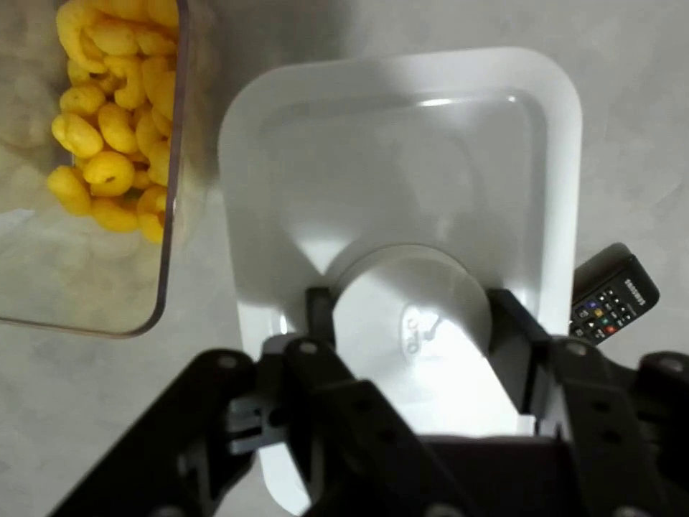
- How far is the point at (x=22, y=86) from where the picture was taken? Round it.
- 13 inches.
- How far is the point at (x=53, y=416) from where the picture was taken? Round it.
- 17 inches.
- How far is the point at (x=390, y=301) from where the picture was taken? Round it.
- 6 inches.
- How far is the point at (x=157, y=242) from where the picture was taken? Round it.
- 13 inches.
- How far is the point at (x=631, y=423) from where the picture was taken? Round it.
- 4 inches.
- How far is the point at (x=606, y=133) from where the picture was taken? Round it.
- 15 inches.
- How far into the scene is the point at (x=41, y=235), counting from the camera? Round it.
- 14 inches.
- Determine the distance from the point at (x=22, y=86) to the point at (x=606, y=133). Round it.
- 15 inches.
